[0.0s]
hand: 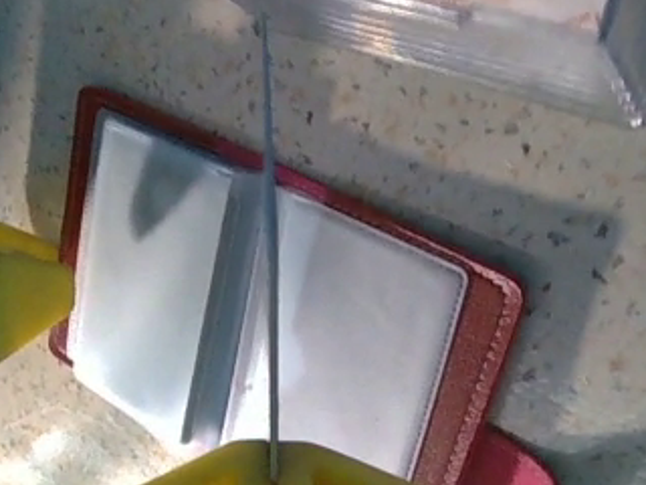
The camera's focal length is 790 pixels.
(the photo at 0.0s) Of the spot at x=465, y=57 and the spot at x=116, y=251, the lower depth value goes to the spot at x=465, y=57.
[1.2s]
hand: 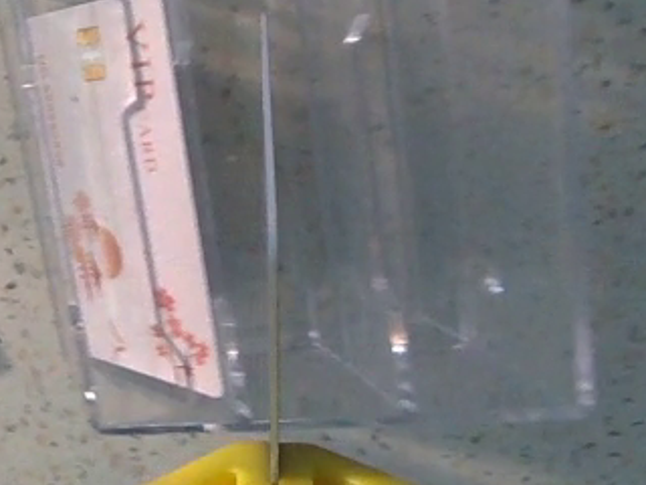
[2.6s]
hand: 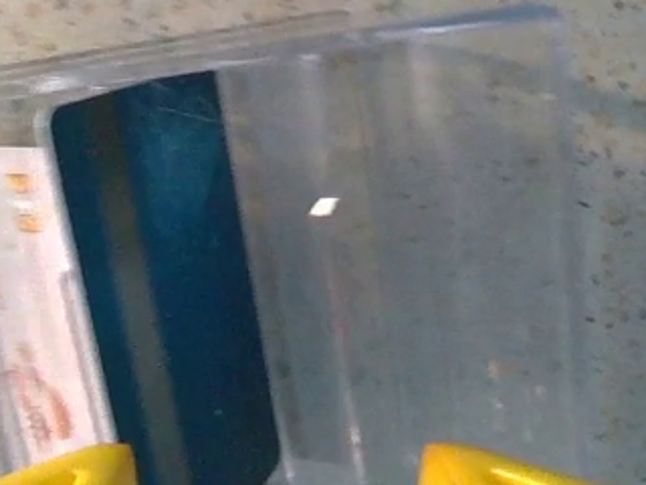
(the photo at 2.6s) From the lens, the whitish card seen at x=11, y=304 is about 162 millimetres away.
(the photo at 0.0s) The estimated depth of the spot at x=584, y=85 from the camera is 170 millimetres.
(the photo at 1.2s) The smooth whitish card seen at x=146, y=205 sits 167 millimetres from the camera.
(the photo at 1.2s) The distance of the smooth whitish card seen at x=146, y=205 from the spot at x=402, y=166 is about 70 millimetres.
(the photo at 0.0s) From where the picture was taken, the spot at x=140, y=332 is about 249 millimetres away.
